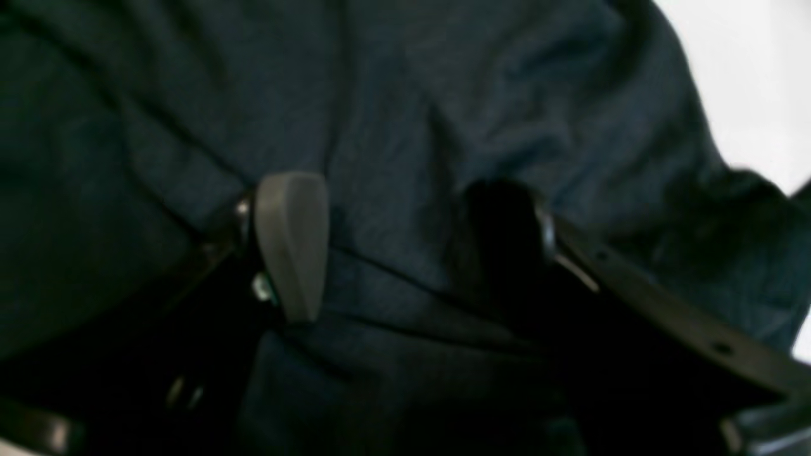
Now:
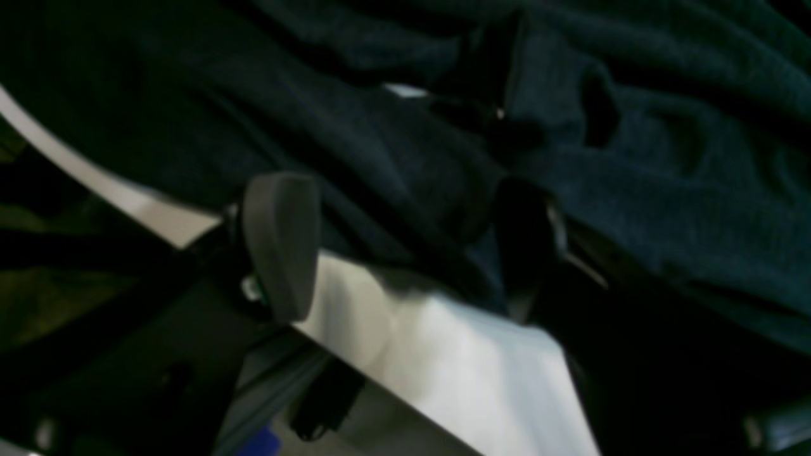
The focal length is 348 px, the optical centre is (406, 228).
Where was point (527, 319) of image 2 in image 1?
on the gripper
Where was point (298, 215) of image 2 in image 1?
on the gripper
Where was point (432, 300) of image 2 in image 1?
out of view
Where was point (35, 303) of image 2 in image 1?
out of view
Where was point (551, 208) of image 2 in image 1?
on the gripper
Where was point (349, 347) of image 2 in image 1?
out of view
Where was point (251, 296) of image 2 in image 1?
on the gripper
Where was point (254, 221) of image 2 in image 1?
on the gripper
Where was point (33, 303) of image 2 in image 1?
out of view
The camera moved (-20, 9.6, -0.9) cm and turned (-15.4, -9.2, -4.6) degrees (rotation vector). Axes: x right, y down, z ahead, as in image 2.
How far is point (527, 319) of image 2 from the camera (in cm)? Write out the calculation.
Same point in image 1: it moves with the camera, so can't triangulate
Depth by eye ≈ 8.7 cm
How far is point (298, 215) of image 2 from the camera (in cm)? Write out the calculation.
Same point in image 1: it moves with the camera, so can't triangulate
Depth by eye ≈ 8.7 cm
